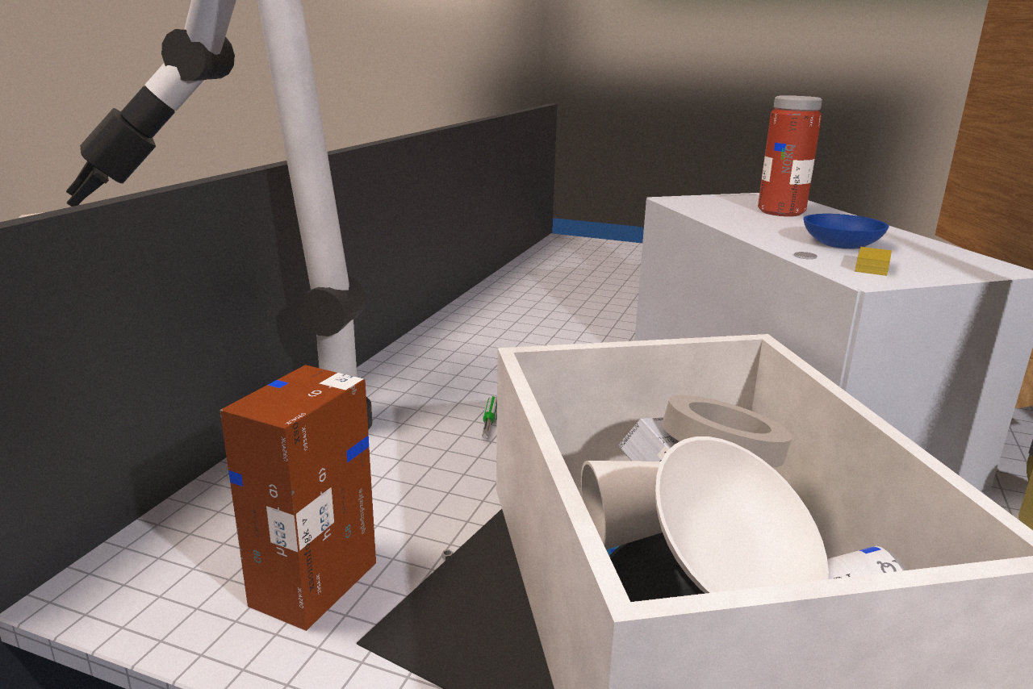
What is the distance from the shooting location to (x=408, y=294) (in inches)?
49.99

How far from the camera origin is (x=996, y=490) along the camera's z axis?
86.2cm

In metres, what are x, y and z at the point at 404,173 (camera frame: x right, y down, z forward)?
(-0.176, -0.269, 1.196)

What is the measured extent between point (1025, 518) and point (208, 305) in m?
0.900

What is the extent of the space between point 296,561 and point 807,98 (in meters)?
0.801

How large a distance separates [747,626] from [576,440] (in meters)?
0.397

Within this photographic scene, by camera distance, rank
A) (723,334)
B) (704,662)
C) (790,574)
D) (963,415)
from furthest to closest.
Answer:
(723,334)
(963,415)
(790,574)
(704,662)

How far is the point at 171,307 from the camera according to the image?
782 millimetres

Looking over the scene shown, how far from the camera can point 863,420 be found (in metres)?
0.653

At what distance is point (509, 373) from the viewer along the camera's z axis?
721mm

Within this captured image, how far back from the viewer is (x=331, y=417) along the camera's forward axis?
61.6 centimetres

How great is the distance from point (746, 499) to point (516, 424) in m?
0.215

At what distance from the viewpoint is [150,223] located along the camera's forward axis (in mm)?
740

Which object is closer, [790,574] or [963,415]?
[790,574]

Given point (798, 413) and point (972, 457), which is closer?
point (798, 413)

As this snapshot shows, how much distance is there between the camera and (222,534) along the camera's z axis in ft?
2.493

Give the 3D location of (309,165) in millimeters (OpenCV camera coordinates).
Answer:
(-226, -195, 832)

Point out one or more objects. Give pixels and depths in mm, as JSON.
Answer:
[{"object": "jar", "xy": [789, 155], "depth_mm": 976}, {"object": "bowl", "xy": [844, 235], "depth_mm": 832}]
